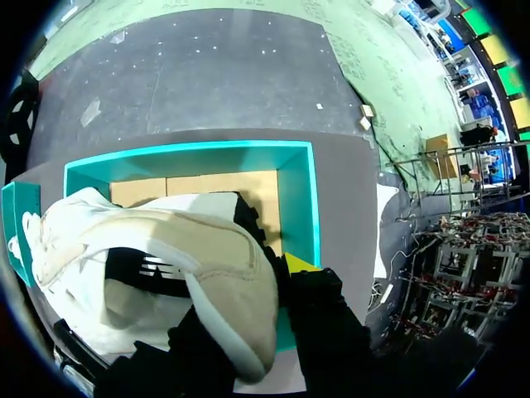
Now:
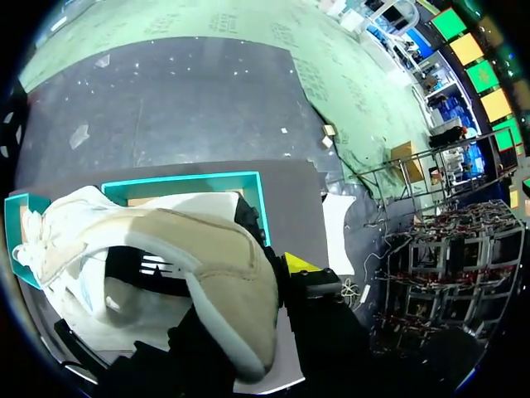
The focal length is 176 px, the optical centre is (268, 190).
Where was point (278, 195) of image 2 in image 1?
[326, 181]
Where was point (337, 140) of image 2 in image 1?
[375, 122]
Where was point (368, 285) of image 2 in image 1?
[391, 285]
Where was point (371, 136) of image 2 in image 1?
[408, 123]
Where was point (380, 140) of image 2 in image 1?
[416, 129]
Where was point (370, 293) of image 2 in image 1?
[391, 294]
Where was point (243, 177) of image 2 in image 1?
[286, 152]
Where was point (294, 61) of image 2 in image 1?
[328, 36]
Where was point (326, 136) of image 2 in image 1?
[364, 117]
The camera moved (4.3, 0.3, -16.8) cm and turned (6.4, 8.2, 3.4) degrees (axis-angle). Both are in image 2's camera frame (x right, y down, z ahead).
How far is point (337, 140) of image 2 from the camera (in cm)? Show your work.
In image 1: (375, 122)
Lens distortion: too large to triangulate
Depth by eye ≈ 179.1 cm
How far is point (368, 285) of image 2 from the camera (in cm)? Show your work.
In image 1: (391, 285)
Lens distortion: too large to triangulate
Depth by eye ≈ 161.7 cm
